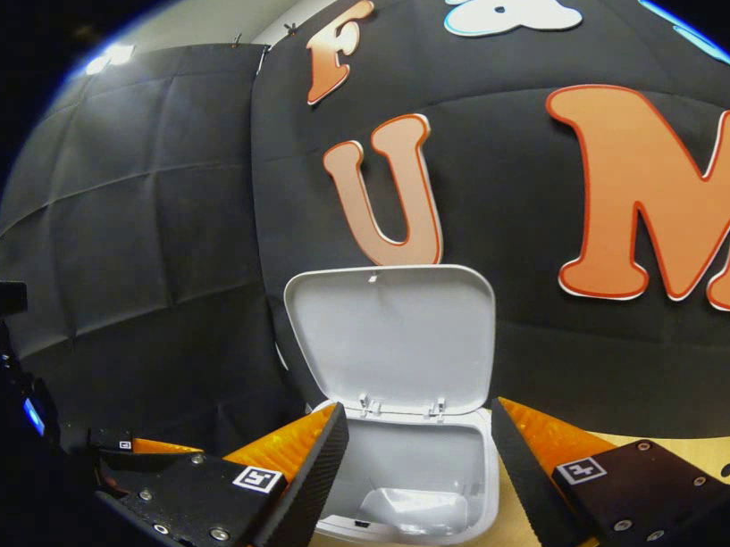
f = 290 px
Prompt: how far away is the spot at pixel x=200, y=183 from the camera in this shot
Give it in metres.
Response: 0.731m

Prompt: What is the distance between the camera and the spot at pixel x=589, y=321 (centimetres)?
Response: 31.0cm

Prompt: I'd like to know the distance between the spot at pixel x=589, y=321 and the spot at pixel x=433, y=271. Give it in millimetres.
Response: 280mm

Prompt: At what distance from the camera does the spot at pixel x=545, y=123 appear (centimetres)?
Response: 26.1cm

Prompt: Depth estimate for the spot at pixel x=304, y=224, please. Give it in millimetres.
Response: 725mm

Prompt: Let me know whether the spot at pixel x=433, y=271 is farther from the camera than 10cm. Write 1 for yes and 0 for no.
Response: 1

